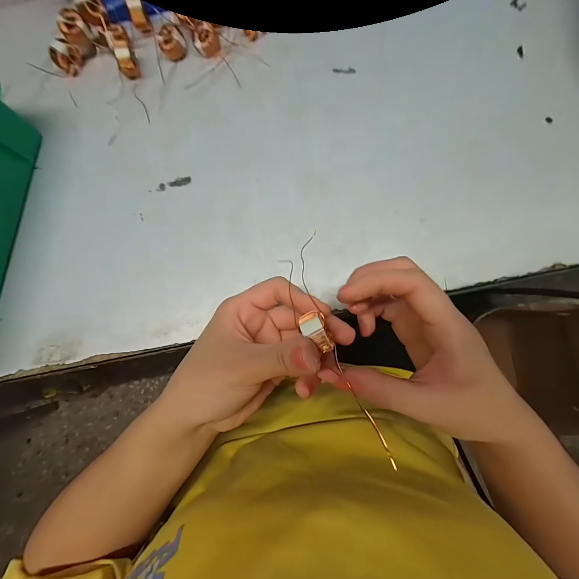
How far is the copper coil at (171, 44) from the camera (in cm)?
26.0
